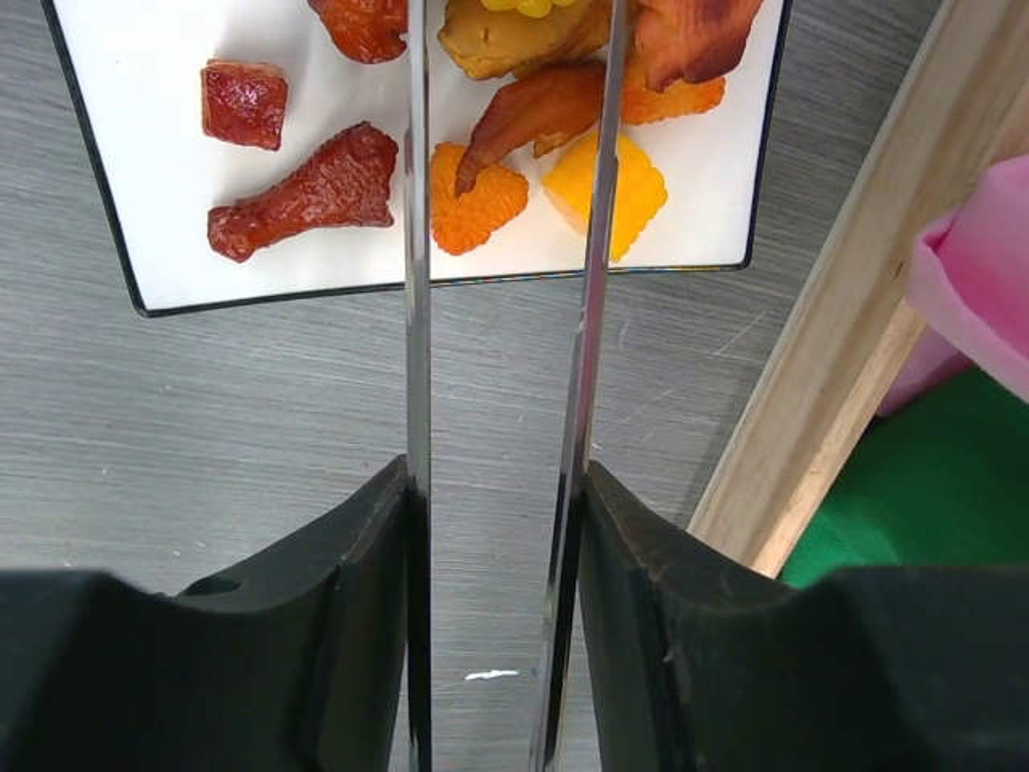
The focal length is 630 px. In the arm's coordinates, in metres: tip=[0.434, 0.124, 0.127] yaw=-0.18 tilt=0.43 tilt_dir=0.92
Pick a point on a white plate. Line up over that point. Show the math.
White plate: pixel (134, 55)
Going straight down, the gripper lands at: (441, 306)
Error right in the picture ≈ -0.083 m
Error up in the picture ≈ 0.089 m
Picture right, in the arm's axes = (cos(yaw), sin(yaw)) = (cos(-0.18), sin(-0.18)) = (0.984, -0.179)
Picture up, in the arm's axes = (-sin(yaw), cos(yaw)) = (0.179, 0.984)
Move = error right × picture right + error up × picture up = -0.083 × (0.984, -0.179) + 0.089 × (0.179, 0.984) = (-0.066, 0.102) m
New position = tip + move = (0.434, 0.124) + (-0.066, 0.102) = (0.368, 0.226) m
Length of the move = √((-0.066)² + 0.102²) = 0.121 m
Lined up before the move (within 0.02 m)? 0.121 ≥ 0.02, so no
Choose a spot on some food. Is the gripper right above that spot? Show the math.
Food: pixel (341, 188)
Going straight down, the gripper lands at: (441, 306)
Error right in the picture ≈ -0.031 m
Error up in the picture ≈ 0.052 m
Picture right, in the arm's axes = (cos(yaw), sin(yaw)) = (cos(-0.18), sin(-0.18)) = (0.984, -0.179)
Picture up, in the arm's axes = (-sin(yaw), cos(yaw)) = (0.179, 0.984)
Move = error right × picture right + error up × picture up = -0.031 × (0.984, -0.179) + 0.052 × (0.179, 0.984) = (-0.021, 0.057) m
New position = tip + move = (0.434, 0.124) + (-0.021, 0.057) = (0.413, 0.181) m
Length of the move = √((-0.021)² + 0.057²) = 0.061 m
Lined up (within 0.02 m)? 0.061 ≥ 0.02, so no
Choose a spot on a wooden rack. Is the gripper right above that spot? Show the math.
Wooden rack: pixel (959, 113)
Going straight down, the gripper lands at: (441, 306)
Error right in the picture ≈ 0.174 m
Error up in the picture ≈ 0.069 m
Picture right, in the arm's axes = (cos(yaw), sin(yaw)) = (cos(-0.18), sin(-0.18)) = (0.984, -0.179)
Picture up, in the arm's axes = (-sin(yaw), cos(yaw)) = (0.179, 0.984)
Move = error right × picture right + error up × picture up = 0.174 × (0.984, -0.179) + 0.069 × (0.179, 0.984) = (0.184, 0.037) m
New position = tip + move = (0.434, 0.124) + (0.184, 0.037) = (0.618, 0.161) m
Length of the move = √(0.184² + 0.037²) = 0.188 m
Lined up (within 0.02 m)? 0.188 ≥ 0.02, so no
